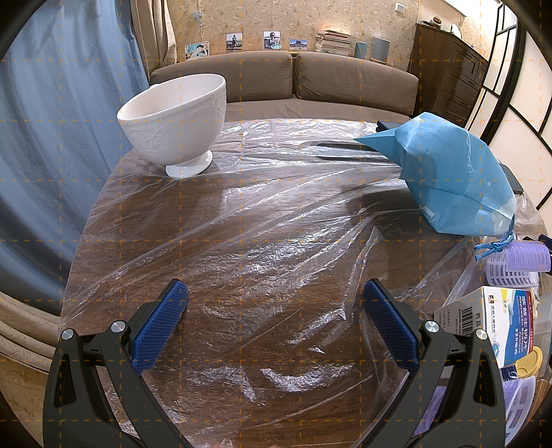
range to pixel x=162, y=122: 12 centimeters
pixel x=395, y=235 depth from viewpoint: 15 centimeters
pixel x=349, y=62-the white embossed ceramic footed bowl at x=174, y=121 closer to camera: the white embossed ceramic footed bowl at x=174, y=121
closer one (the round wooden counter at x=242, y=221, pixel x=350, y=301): pixel x=350, y=301
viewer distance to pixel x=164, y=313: 9 centimeters
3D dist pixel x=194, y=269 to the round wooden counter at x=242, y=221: 5 centimeters
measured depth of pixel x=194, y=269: 13 centimeters
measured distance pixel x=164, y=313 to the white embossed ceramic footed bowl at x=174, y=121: 13 centimeters
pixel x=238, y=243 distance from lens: 15 centimeters
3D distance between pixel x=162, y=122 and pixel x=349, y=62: 125 centimeters
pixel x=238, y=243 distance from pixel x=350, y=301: 8 centimeters
